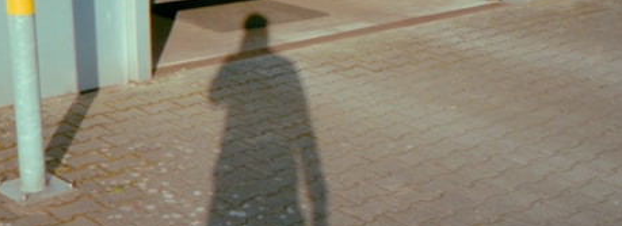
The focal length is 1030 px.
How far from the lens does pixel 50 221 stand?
474 cm

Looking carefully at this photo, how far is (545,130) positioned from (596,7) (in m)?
4.12

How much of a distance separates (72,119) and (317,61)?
2.21 meters

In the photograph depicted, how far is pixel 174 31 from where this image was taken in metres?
8.64

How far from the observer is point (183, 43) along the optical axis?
8.18 m

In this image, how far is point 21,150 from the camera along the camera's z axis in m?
4.96

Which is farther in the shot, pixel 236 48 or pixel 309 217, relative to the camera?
pixel 236 48

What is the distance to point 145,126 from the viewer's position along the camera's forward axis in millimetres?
6150

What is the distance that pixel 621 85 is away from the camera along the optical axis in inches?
292

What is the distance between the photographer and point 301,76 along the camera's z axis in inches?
290

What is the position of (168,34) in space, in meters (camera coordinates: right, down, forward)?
(-1.19, -0.65, 8.53)

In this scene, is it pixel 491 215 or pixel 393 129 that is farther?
pixel 393 129

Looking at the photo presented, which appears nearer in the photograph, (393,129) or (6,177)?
(6,177)

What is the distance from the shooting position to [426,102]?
6.84 m

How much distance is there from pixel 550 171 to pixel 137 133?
2359 millimetres

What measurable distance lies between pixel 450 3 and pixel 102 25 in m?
4.30

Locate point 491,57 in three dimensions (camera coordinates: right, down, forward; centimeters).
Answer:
(139, -43, 807)

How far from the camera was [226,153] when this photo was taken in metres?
5.72

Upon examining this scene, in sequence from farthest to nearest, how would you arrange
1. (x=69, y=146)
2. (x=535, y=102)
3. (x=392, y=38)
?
(x=392, y=38)
(x=535, y=102)
(x=69, y=146)

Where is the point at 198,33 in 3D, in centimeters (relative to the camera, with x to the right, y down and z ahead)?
(-94, -67, 859)

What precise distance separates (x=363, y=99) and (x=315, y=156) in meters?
1.20

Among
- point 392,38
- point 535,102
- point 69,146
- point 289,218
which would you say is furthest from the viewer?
point 392,38

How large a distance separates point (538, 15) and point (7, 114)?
17.4ft
